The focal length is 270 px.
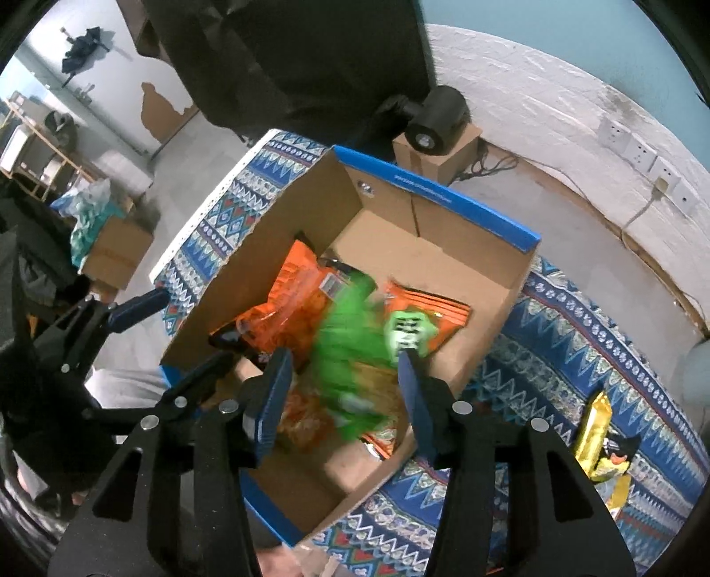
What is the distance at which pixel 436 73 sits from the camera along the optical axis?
600mm

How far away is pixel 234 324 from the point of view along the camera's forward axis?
0.870 ft

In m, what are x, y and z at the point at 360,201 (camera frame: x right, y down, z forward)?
(0.022, -0.111, 0.344)

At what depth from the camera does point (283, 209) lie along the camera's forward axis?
0.269 metres

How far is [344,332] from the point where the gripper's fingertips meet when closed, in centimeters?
10.4

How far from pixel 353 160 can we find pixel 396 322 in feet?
0.553

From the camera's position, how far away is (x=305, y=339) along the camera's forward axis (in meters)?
0.278

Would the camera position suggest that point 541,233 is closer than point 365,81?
No

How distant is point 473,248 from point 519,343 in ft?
0.349

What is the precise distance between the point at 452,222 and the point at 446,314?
0.277 feet

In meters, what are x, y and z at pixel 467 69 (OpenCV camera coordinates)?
(0.341, -0.598, 0.518)

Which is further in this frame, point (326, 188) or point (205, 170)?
point (205, 170)

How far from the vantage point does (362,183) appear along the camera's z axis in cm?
30.6

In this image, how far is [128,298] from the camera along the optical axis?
3.634 ft

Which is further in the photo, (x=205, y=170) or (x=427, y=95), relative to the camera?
(x=205, y=170)

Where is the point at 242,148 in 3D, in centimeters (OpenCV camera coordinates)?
(-52.1, -71.2, 121.1)

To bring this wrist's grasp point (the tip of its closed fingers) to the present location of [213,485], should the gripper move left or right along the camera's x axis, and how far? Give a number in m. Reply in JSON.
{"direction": "left", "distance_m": 0.032}

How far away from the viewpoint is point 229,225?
44.1cm

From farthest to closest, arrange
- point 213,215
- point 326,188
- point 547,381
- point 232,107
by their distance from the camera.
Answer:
point 232,107 → point 213,215 → point 326,188 → point 547,381

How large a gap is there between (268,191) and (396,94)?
1.582ft

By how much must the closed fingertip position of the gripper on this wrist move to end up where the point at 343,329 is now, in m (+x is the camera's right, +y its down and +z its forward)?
(-0.002, 0.001, 0.105)

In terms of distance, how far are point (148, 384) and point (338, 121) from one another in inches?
30.51

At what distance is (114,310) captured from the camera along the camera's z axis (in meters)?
0.142

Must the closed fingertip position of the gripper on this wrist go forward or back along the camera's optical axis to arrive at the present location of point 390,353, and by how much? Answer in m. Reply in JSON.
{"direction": "forward", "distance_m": 0.094}

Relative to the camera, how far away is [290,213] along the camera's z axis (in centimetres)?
27.8

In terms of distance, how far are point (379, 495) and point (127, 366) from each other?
1.301 meters

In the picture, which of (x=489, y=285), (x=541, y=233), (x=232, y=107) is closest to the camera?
(x=489, y=285)
